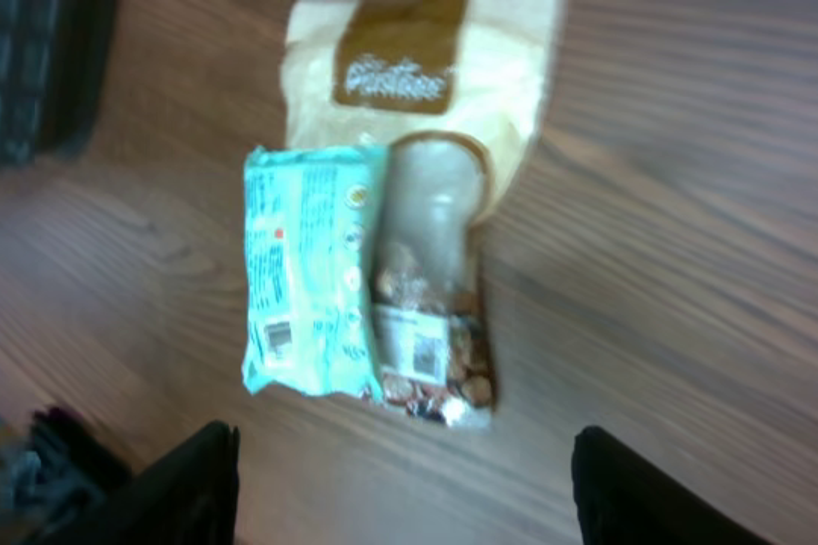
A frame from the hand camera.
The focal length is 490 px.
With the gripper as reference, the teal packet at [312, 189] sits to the left.
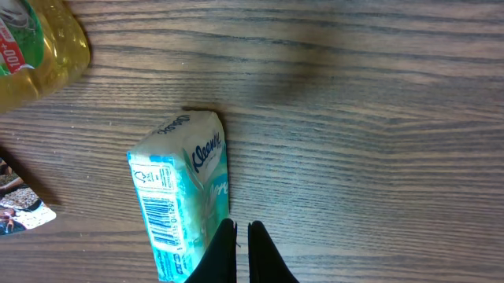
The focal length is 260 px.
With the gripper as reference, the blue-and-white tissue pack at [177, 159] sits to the left.
